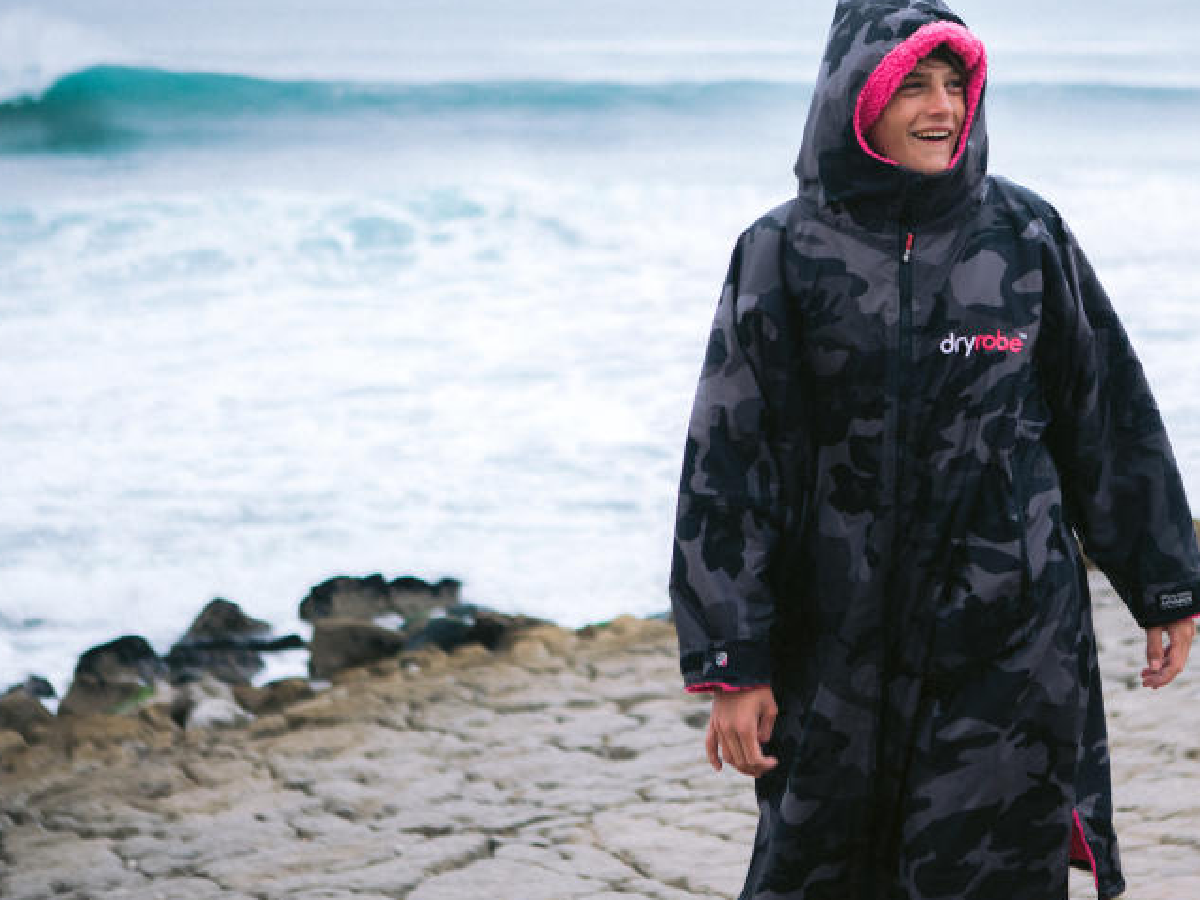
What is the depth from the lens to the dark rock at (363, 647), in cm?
652.7
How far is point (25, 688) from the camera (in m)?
6.777
